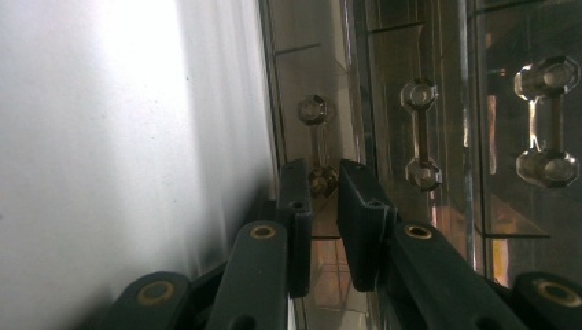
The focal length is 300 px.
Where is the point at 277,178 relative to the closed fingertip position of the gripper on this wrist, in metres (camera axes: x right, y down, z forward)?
(-0.013, -0.002, -0.010)

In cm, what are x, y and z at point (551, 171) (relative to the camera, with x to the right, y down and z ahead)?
(6.7, 0.2, 7.6)

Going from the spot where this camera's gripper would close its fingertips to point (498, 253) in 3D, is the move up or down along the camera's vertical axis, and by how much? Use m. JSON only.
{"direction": "down", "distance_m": 0.019}

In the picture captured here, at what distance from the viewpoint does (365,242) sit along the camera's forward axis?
0.072 m

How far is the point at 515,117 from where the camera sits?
0.079 meters

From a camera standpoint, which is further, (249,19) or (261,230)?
(249,19)

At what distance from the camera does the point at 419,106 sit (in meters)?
0.086

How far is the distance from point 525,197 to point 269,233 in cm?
7.2

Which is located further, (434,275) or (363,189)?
(363,189)

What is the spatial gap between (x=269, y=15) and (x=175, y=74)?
57 mm

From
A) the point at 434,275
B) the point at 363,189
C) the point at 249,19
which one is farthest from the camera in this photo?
the point at 249,19

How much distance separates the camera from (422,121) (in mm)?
86

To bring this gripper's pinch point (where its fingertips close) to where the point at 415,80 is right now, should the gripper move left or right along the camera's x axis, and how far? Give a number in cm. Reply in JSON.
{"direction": "right", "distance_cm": 2.8}

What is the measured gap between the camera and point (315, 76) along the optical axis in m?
0.095

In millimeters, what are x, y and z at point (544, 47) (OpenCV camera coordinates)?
(69, -32, 81)

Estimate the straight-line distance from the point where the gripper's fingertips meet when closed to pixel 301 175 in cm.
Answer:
2.8

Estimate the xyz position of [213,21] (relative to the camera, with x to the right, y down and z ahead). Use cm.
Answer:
(-2.1, -4.0, 8.2)

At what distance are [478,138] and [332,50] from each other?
51 millimetres

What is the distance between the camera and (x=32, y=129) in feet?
0.129

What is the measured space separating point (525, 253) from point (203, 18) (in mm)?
111

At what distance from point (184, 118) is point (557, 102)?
0.304ft

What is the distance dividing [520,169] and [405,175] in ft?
0.097

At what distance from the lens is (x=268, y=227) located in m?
0.063

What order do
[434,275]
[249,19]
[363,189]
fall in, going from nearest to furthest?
1. [434,275]
2. [363,189]
3. [249,19]

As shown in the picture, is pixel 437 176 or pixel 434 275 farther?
pixel 437 176

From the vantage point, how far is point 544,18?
0.085m

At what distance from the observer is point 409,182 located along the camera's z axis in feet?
0.291
